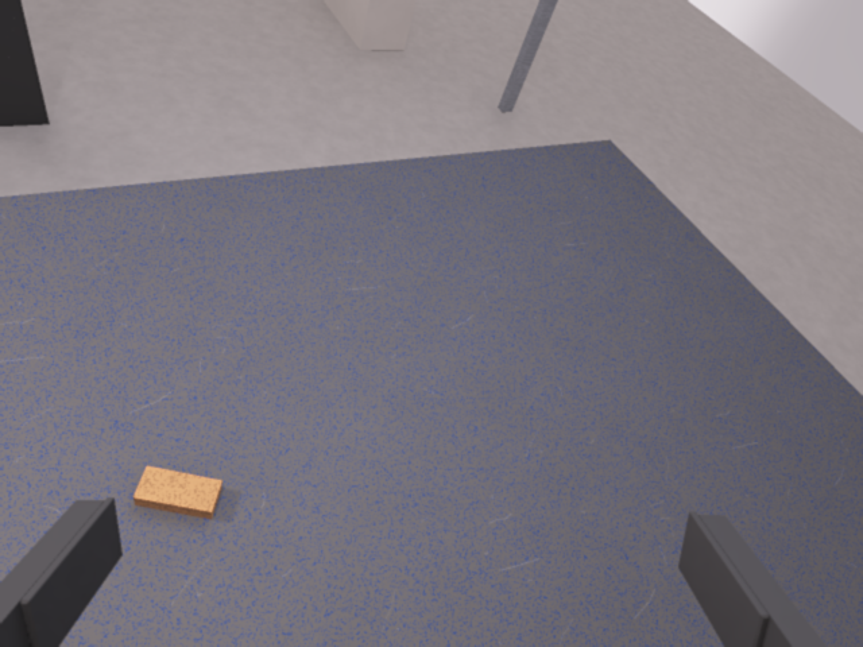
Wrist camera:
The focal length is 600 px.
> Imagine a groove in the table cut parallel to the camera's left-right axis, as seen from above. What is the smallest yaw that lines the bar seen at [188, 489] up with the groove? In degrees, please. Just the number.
5
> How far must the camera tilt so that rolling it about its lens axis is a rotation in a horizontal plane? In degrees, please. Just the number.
43
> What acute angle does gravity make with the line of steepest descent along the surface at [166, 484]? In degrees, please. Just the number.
90
